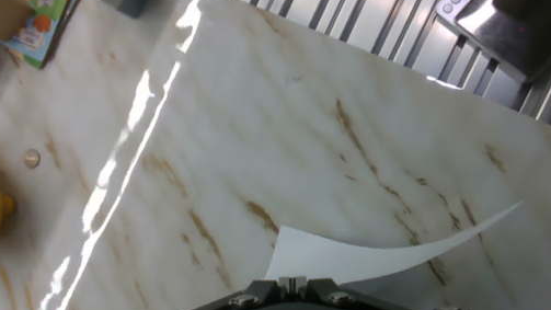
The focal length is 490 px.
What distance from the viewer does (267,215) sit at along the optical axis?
572mm

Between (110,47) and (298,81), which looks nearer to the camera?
(298,81)

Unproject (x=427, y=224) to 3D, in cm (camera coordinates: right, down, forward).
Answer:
(16.3, 7.4, 52.2)

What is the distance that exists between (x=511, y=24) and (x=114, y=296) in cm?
55.0

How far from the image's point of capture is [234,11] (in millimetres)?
599

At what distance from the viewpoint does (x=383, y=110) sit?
0.543 m

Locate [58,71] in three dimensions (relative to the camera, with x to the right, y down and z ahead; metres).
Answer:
(-0.282, -0.109, 0.662)

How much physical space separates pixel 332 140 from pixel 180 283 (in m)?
0.248

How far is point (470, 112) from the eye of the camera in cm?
51.7

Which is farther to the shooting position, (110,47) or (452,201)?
(110,47)

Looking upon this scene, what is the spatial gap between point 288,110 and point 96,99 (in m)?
0.253

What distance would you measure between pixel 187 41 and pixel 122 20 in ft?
0.315

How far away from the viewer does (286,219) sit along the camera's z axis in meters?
0.565

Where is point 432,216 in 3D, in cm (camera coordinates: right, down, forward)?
(16.7, 6.5, 52.1)

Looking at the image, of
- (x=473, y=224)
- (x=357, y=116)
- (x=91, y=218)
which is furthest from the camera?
(x=91, y=218)

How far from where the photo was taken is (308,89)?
568 millimetres

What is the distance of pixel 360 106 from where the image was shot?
1.805 ft

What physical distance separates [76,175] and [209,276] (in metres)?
0.219

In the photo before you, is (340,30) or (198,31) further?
(198,31)

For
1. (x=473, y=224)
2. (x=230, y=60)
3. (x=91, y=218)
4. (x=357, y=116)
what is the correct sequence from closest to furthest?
(x=473, y=224), (x=357, y=116), (x=230, y=60), (x=91, y=218)

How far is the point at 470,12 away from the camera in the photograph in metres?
0.511

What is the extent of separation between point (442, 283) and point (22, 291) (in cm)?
52.1

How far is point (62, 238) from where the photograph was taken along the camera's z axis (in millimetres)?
647
